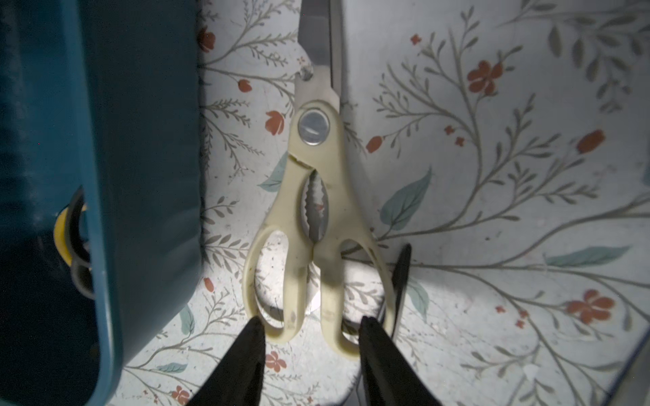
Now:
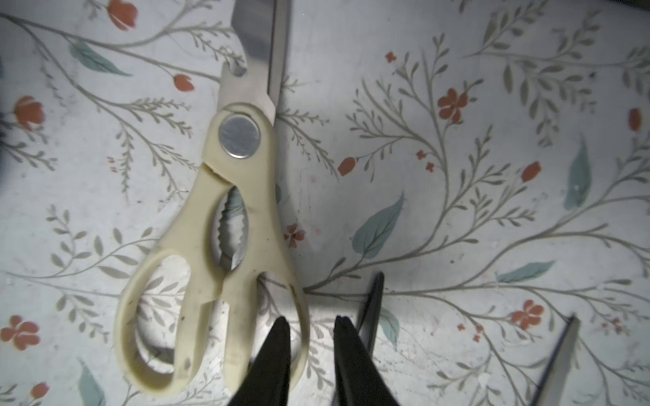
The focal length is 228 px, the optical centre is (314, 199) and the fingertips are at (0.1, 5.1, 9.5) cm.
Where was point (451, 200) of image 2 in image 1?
[485, 174]
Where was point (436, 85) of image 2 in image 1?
[465, 59]
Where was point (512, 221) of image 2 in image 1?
[564, 198]
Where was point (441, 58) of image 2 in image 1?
[470, 31]
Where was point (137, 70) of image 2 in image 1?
[214, 80]
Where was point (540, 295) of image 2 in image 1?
[608, 286]
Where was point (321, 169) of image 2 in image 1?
[351, 148]
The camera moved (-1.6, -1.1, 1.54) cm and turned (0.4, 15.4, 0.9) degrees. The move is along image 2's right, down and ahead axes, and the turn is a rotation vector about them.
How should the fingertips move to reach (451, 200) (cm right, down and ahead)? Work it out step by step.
Match in image 1: (485, 174)
Lens distortion: small
With the camera's turn undone = (485, 174) rotated by (-0.4, -15.4, -0.9) degrees = (403, 177)
Shift in x = 403 - 451 = -48 px
Pixels from centre = 403 - 314 = 89 px
Depth = (focal length * move right - pixels from centre * move ahead) / shift = (228 * (-1.6) - 89 * 1.54) / (-48) = (-364.8 - 137.06) / (-48) = -501.86 / (-48) = 10.5 cm
Right of the camera = (x - centre x) * depth / focal length = (451 - 314) * 10.5 / 228 = 6.3 cm
Down from the camera = (y - centre y) * depth / focal length = (200 - 199) * 10.5 / 228 = 0.0 cm
Offset = (right, down, depth) - fingertips = (6.3, 0.0, 10.5) - (0.1, 5.1, 9.5) = (6.2, -5.1, 1.0) cm
If I closed now, would that point be between the fingertips? no
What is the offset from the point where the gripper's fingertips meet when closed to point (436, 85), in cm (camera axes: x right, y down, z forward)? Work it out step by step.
Match in image 1: (465, 59)
Lens distortion: small
With the camera's turn undone = (465, 59) rotated by (-0.4, -15.4, -0.9) degrees = (386, 76)
Shift in x = 386 - 436 = -50 px
Pixels from centre = 386 - 314 = 72 px
Depth = (focal length * move right - pixels from centre * move ahead) / shift = (228 * (-1.6) - 72 * 1.54) / (-50) = (-364.8 - 110.88) / (-50) = -475.68 / (-50) = 9.5 cm
Right of the camera: about 5.1 cm
Down from the camera: about -4.4 cm
Offset = (right, down, depth) - fingertips = (5.1, -4.4, 9.5) - (0.1, 5.1, 9.5) = (5.0, -9.5, 0.0) cm
If I closed now, would that point be between the fingertips? no
